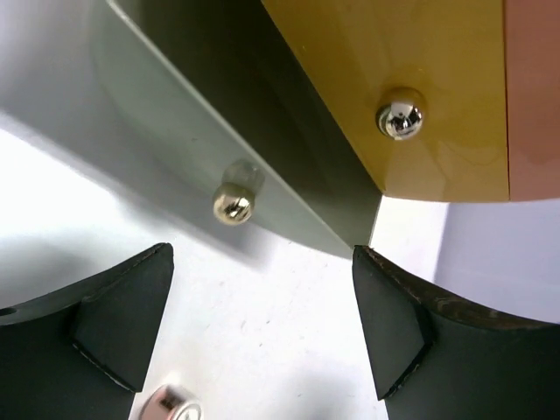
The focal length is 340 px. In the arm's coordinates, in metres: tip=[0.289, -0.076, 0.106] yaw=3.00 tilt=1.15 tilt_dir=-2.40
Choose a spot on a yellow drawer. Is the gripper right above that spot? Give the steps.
Yellow drawer: pixel (360, 48)
Where the gripper would land: (133, 231)
Error right in the image ~ 0.020 m
Error up in the image ~ 0.084 m
Image right, in the arm's axes = (cos(yaw), sin(yaw)) = (cos(3.00), sin(3.00)) = (-0.990, 0.141)
Image up, in the arm's axes = (-sin(yaw), cos(yaw)) = (-0.141, -0.990)
Move = error right * image right + error up * image up = 0.020 * (-0.990, 0.141) + 0.084 * (-0.141, -0.990) = (-0.032, -0.080) m
Target = tip + move = (0.289, -0.076) + (-0.032, -0.080) = (0.257, -0.156) m
Length of the move = sqrt((-0.032)**2 + (-0.080)**2) = 0.086 m
Lined up (within 0.02 m)? 0.086 >= 0.02, so no
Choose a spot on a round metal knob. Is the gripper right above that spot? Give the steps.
Round metal knob: pixel (234, 200)
Where the gripper would land: (133, 231)
Error right in the image ~ 0.016 m
Error up in the image ~ 0.020 m
Image right, in the arm's axes = (cos(yaw), sin(yaw)) = (cos(3.00), sin(3.00)) = (-0.990, 0.141)
Image up, in the arm's axes = (-sin(yaw), cos(yaw)) = (-0.141, -0.990)
Move = error right * image right + error up * image up = 0.016 * (-0.990, 0.141) + 0.020 * (-0.141, -0.990) = (-0.019, -0.018) m
Target = tip + move = (0.289, -0.076) + (-0.019, -0.018) = (0.270, -0.094) m
Length of the move = sqrt((-0.019)**2 + (-0.018)**2) = 0.026 m
Lined up (within 0.02 m)? 0.026 >= 0.02, so no
